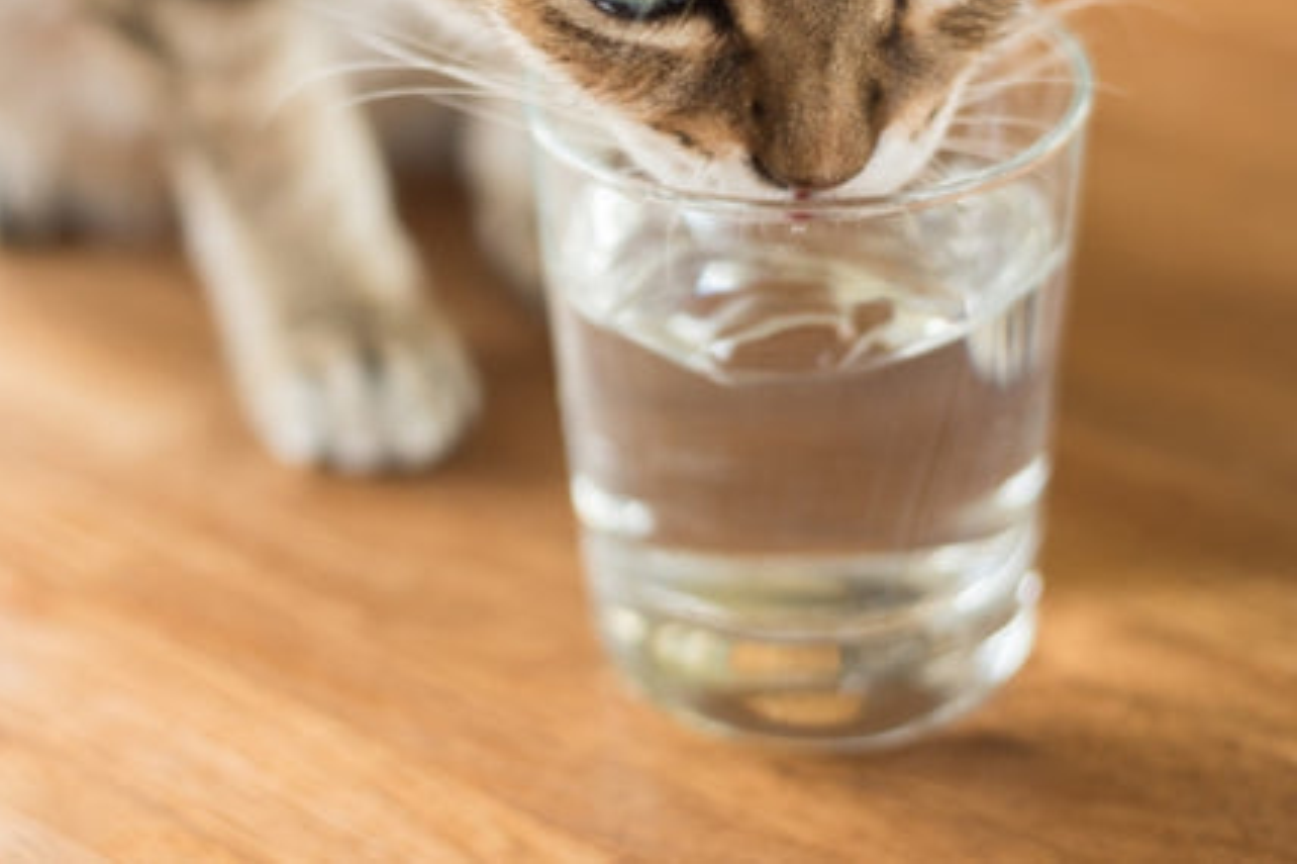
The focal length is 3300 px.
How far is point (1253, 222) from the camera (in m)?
0.561
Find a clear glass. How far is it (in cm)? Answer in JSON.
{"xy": [819, 416], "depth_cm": 45.6}
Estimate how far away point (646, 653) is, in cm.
48.3
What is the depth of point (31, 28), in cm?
60.8
